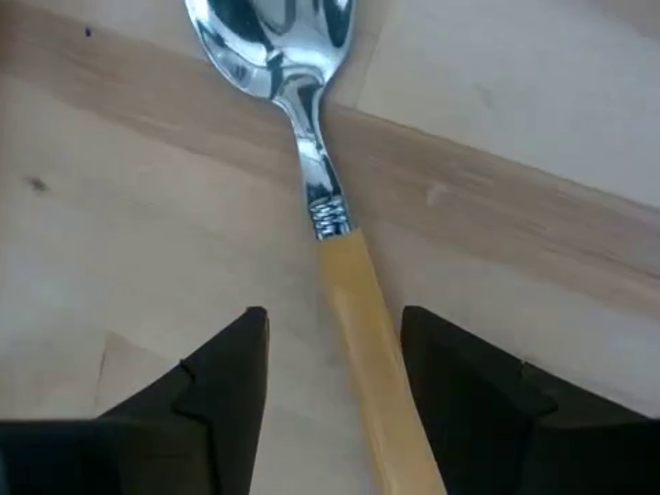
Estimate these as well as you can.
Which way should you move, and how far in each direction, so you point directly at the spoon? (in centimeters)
1.7 centimetres to the left, 6.8 centimetres up
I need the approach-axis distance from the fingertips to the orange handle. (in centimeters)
2.1 centimetres
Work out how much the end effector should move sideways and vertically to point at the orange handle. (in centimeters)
0.7 centimetres to the right, 0.3 centimetres up
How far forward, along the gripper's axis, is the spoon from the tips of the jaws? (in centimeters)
3.7 centimetres
